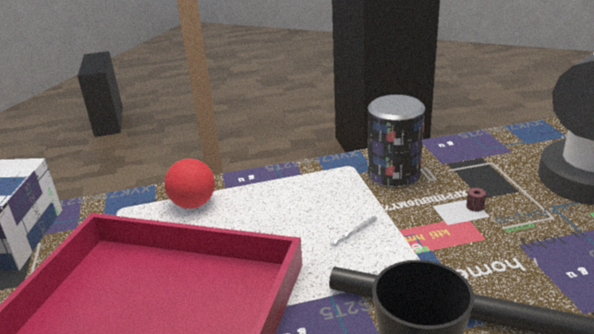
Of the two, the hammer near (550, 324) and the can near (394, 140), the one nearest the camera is the hammer.
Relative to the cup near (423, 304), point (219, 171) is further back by 64.9 inches.
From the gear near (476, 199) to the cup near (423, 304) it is 9.4 inches.
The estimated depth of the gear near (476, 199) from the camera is 27.7 inches.
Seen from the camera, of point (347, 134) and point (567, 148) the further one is point (347, 134).
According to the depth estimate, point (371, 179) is 30.8 inches from the camera.
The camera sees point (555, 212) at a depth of 27.6 inches.
